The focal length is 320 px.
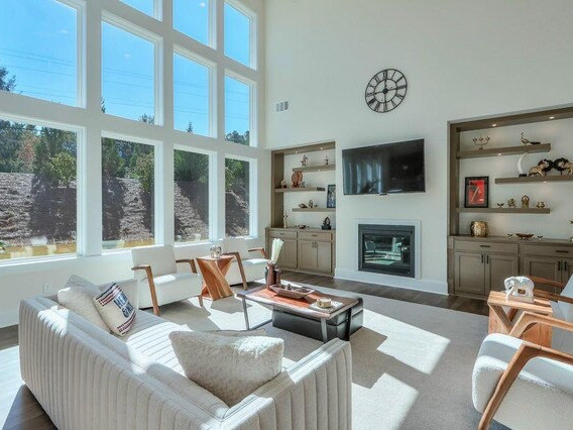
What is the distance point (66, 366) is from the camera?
166 cm

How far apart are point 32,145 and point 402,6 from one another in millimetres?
6001

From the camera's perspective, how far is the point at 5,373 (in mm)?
2660

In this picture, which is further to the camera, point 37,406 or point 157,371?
point 37,406

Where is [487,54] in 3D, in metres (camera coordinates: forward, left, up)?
(4.64, -3.00, 2.39)

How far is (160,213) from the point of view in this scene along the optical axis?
5.37m

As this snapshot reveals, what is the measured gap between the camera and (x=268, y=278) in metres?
3.63

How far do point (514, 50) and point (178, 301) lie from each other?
5.99 metres

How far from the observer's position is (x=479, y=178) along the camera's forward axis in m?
5.03

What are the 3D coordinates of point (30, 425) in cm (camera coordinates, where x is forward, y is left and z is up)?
(205, 163, -134)

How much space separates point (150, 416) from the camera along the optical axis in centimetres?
113

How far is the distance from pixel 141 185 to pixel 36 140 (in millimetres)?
1443

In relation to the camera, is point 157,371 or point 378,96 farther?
point 378,96

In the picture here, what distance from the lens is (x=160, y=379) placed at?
1259 mm

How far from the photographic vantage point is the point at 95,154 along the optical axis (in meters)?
4.54

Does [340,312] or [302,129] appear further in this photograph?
[302,129]

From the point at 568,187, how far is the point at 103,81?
22.6 ft

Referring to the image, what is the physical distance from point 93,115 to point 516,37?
6.10 metres

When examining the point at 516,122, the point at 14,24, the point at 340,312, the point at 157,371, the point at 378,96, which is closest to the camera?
the point at 157,371

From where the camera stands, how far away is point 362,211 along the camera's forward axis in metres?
5.92

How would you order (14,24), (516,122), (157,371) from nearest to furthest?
(157,371)
(14,24)
(516,122)

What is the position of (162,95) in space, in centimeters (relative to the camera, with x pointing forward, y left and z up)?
(538, 208, 201)

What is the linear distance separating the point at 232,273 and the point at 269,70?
470 cm
